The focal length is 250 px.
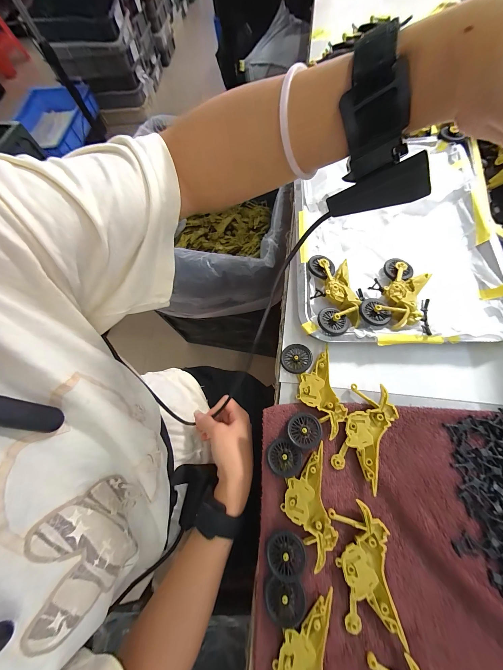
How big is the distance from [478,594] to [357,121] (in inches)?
15.11

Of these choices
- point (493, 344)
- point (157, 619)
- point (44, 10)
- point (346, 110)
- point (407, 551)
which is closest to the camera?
point (346, 110)

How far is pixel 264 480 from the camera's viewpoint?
0.26m

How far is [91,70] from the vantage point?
167.3cm

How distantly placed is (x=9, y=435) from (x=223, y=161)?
252 mm

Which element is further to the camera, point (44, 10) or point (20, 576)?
point (44, 10)

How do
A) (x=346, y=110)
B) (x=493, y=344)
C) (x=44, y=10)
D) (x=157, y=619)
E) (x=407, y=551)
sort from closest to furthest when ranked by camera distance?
1. (x=346, y=110)
2. (x=407, y=551)
3. (x=157, y=619)
4. (x=493, y=344)
5. (x=44, y=10)

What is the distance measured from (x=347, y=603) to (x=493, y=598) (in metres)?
0.12

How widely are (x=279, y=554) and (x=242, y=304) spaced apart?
1.560ft

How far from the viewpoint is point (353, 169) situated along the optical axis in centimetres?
18.0

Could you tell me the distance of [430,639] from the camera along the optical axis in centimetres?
20.2

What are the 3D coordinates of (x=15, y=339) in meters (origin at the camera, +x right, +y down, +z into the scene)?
(-0.149, 0.003, 0.162)

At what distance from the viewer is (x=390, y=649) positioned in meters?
0.20

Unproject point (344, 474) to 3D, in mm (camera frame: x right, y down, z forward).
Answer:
(99, 149, 256)

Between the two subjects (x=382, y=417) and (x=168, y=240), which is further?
(x=382, y=417)

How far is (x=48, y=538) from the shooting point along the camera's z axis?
0.17 m

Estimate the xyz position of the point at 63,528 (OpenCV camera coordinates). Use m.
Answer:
(-0.135, 0.140, 0.180)

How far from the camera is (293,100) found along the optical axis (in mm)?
163

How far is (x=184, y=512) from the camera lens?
0.32m

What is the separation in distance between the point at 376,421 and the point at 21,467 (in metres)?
0.31

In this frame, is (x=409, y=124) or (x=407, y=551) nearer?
(x=409, y=124)

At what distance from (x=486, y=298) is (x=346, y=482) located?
0.29 m

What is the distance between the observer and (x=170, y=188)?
21.0 cm
